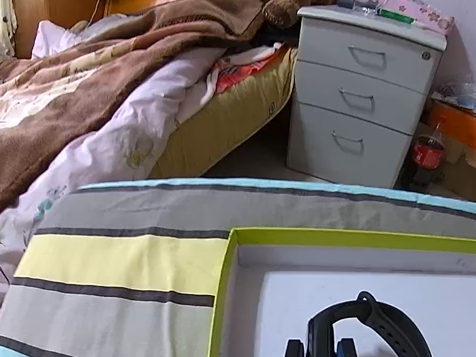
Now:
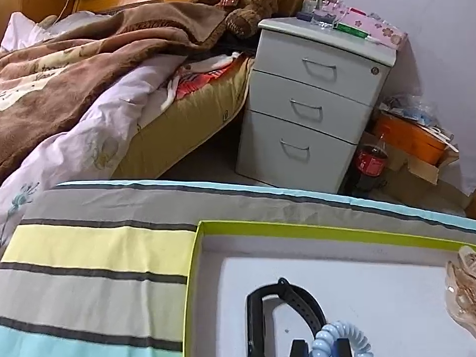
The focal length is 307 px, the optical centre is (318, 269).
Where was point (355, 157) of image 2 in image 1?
[411, 148]
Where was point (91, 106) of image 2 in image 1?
[122, 104]
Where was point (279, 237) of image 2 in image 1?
[333, 247]
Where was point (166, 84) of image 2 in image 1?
[205, 78]
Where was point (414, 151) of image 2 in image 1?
[471, 141]
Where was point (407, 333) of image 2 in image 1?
out of view
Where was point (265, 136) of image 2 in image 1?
[315, 128]
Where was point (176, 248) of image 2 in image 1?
[205, 261]
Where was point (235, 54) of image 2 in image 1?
[276, 45]
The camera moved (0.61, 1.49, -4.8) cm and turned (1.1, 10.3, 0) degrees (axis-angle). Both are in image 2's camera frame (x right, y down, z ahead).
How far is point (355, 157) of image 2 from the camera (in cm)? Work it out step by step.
In image 1: (411, 148)
Lens distortion: too large to triangulate
Depth ≈ 105.8 cm
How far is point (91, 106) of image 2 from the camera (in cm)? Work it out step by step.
In image 1: (122, 104)
Lens distortion: too large to triangulate
Depth ≈ 39.4 cm
